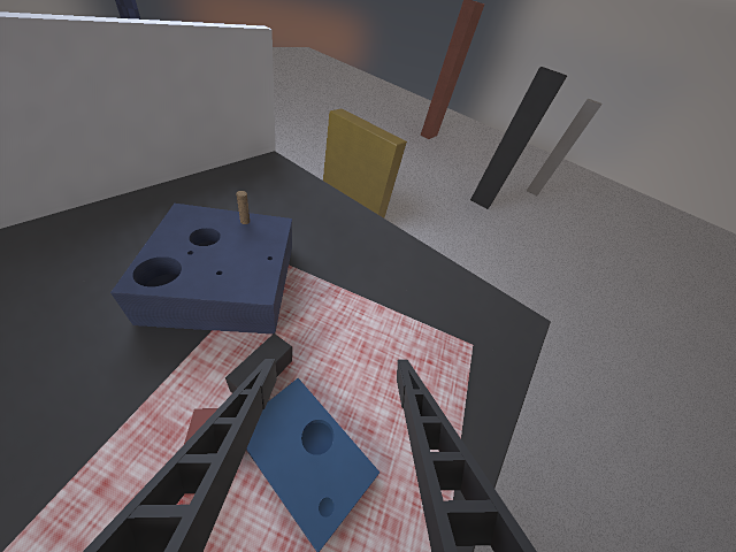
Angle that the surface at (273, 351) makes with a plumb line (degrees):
90
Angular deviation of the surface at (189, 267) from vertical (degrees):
90
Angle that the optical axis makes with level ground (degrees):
46
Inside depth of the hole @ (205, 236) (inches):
0.9
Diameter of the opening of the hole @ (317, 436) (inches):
1.2
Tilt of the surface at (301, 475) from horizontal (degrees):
0
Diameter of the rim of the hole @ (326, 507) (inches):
0.5
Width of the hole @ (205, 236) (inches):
1.4
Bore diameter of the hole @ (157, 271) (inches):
1.8
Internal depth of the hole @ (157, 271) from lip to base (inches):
1.2
